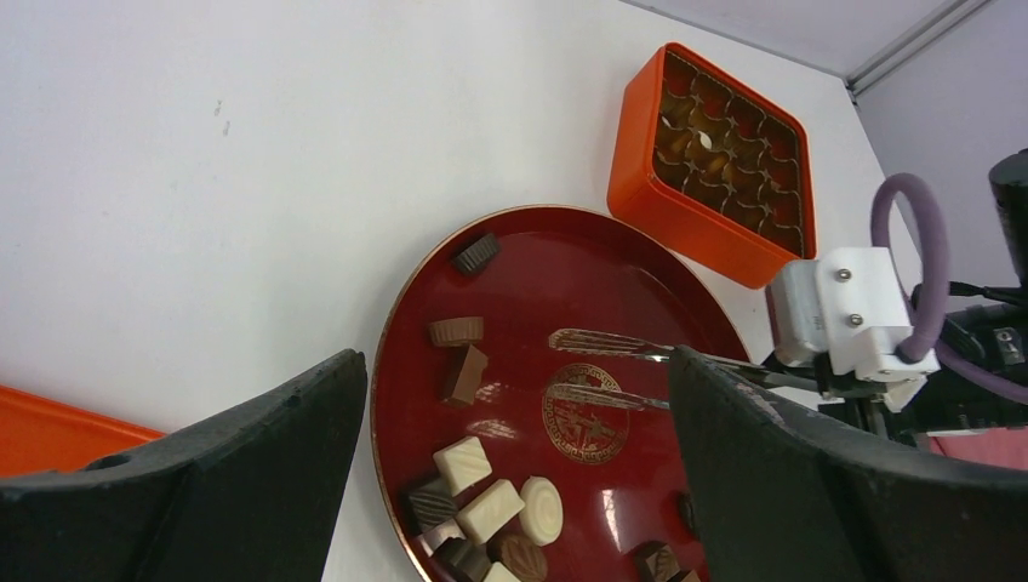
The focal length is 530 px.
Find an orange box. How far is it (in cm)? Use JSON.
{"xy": [730, 146], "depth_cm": 50.7}
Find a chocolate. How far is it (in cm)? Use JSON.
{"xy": [515, 551], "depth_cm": 29.4}
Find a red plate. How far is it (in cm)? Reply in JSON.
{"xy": [580, 273], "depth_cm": 40.7}
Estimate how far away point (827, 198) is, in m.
0.613
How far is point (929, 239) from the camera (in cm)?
17.6
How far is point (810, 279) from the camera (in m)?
0.217
